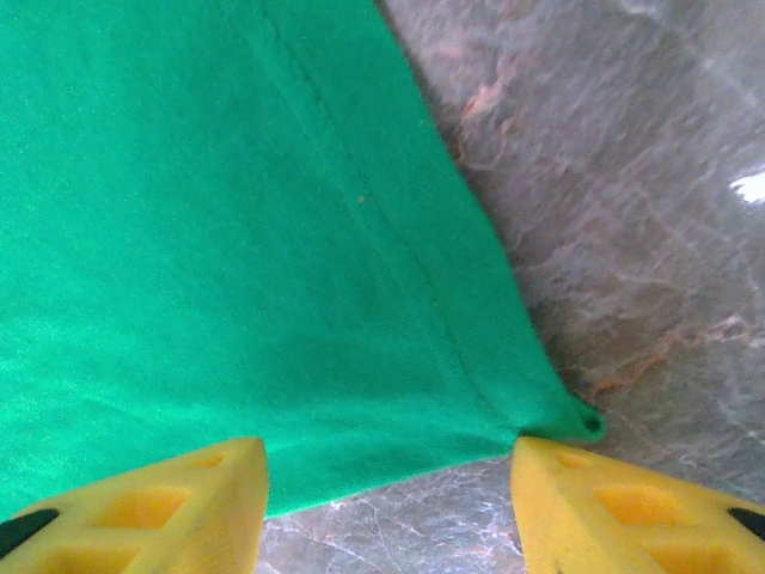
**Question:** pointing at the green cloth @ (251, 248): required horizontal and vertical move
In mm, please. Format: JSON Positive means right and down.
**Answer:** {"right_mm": -25, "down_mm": -41}

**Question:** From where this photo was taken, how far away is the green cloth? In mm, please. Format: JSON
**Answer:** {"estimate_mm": 86}

